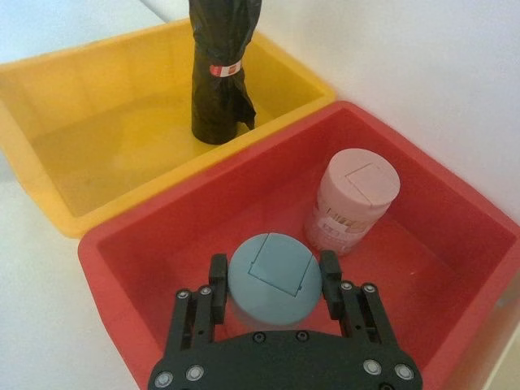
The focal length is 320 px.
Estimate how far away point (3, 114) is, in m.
0.220
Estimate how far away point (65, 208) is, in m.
0.185
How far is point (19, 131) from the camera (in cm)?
21.3
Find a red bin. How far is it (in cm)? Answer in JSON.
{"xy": [147, 244], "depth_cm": 20.8}
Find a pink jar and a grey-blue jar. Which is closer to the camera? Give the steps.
Pink jar: pixel (353, 204), depth ≈ 19.9 cm
Grey-blue jar: pixel (275, 279), depth ≈ 15.9 cm
Depths: 15.9 < 19.9
Closer to the camera: grey-blue jar
